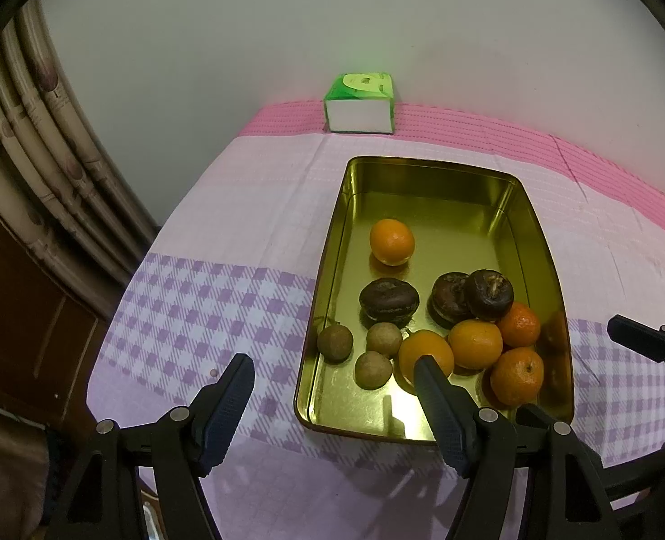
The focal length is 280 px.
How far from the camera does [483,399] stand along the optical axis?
162 millimetres

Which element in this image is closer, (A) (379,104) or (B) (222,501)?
(B) (222,501)

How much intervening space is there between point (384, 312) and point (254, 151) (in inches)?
12.44

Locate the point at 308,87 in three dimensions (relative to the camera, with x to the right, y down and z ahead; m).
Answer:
(-0.044, -0.342, 0.440)

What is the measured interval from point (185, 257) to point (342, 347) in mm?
198

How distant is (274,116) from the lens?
1.447 ft

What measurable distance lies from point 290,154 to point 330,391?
0.303 meters

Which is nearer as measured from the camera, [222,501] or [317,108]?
[222,501]

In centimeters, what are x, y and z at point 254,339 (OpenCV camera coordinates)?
(-6.2, 5.4, 20.9)

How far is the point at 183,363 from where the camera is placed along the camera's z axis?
0.665 ft

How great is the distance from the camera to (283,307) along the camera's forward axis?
0.222 metres

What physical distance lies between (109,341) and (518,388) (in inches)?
14.48

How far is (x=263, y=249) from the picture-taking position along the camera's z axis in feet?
0.853

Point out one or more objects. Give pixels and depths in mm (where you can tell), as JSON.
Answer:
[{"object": "wooden panel", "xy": [11, 304]}, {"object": "tan fruits", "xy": [335, 344], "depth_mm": 178}, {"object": "curtain", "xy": [38, 160]}, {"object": "gold metal tray", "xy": [426, 171], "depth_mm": 248}]

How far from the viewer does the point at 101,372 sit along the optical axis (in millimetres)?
199

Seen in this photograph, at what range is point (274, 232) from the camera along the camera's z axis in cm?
27.1

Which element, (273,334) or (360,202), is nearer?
(273,334)

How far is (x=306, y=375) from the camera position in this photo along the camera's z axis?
0.152 metres
